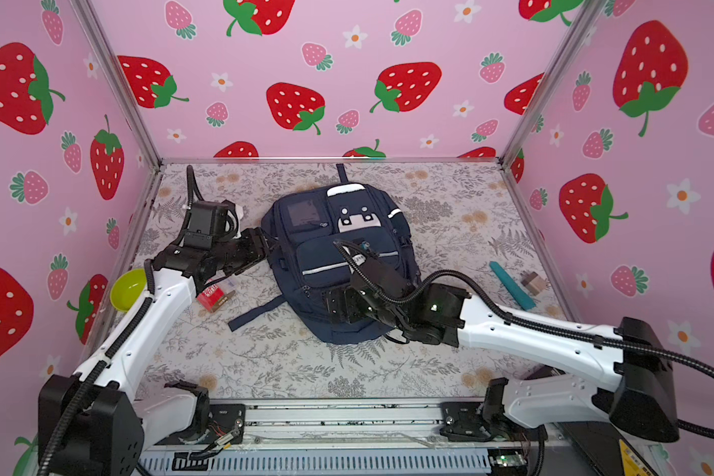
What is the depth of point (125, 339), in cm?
45.3
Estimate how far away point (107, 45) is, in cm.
95.0
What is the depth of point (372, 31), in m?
0.955
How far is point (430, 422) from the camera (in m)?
0.767
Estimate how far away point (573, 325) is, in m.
0.460
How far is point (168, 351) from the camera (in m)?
0.855
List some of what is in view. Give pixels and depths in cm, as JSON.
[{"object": "black control box", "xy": [594, 444], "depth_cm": 69.9}, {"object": "small eraser block", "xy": [536, 284], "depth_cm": 93.4}]
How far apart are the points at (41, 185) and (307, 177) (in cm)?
70.4
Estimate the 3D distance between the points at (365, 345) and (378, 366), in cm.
5.1
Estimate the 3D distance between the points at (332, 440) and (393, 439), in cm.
12.3
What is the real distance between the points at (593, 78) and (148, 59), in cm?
113.3
